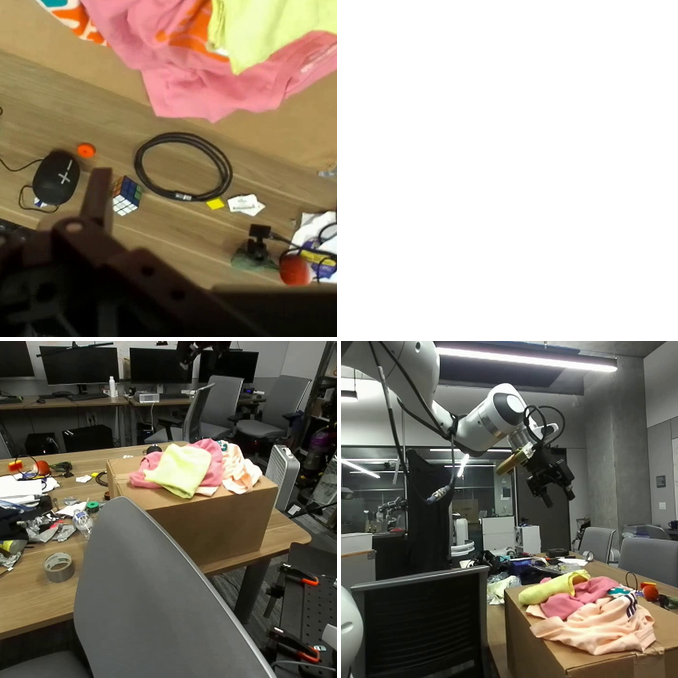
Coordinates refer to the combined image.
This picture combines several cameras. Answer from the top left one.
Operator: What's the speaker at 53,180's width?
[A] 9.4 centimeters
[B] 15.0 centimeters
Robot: [A]
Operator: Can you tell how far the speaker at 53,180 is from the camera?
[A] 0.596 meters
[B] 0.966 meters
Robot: [B]
